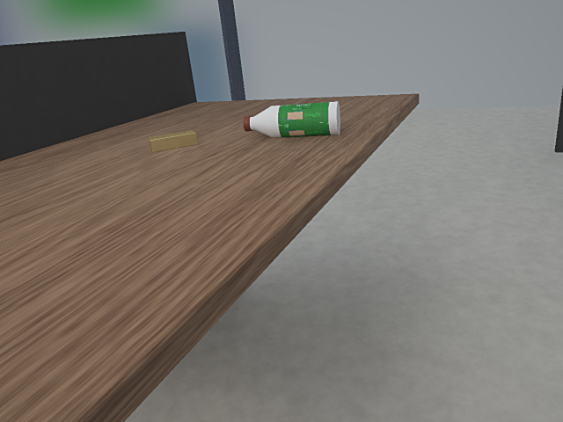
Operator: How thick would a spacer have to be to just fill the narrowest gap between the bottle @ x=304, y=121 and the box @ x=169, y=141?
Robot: Around 99 mm
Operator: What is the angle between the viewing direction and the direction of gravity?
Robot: Around 68 degrees
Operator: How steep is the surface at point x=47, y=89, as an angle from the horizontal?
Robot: Around 90 degrees
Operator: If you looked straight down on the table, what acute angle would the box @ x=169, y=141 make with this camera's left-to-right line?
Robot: Around 20 degrees
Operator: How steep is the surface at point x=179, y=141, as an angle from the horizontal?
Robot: Around 89 degrees
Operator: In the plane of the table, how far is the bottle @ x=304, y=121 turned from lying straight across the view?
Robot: Around 13 degrees
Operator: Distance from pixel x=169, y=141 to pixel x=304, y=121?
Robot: Around 273 mm
